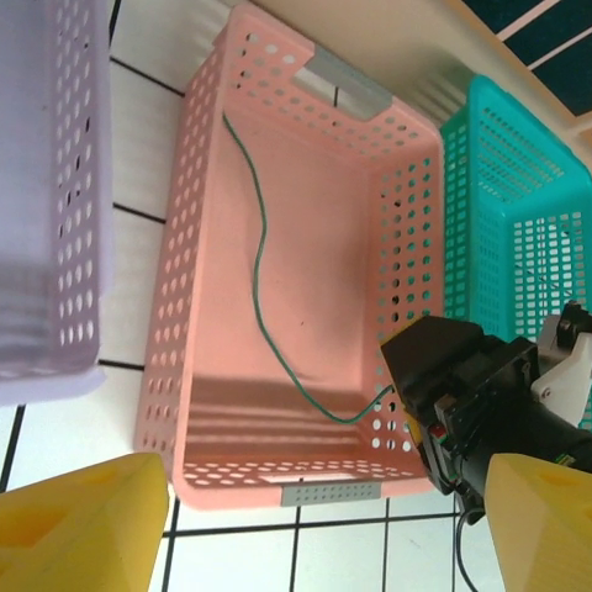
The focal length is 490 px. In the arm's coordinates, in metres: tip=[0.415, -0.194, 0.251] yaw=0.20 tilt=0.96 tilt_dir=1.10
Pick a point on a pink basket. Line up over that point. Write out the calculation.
Pink basket: pixel (350, 181)
Where the gripper would land: (36, 433)
Offset right in the image ≈ 0.230 m
Offset up in the image ≈ 0.222 m
Image right, in the arm's axes = (cos(yaw), sin(yaw)) = (cos(0.20), sin(0.20)) = (0.980, 0.199)
Image up, in the arm's axes = (-sin(yaw), cos(yaw)) = (-0.199, 0.980)
Move = offset right × image right + offset up × image up = 0.230 × (0.980, 0.199) + 0.222 × (-0.199, 0.980) = (0.181, 0.263) m
Goal = tip + move = (0.415, -0.194) + (0.181, 0.263) = (0.596, 0.069) m
Distance to move = √(0.181² + 0.263²) = 0.319 m
Lined up already (within 0.02 m)? 0.319 ≥ 0.02, so no
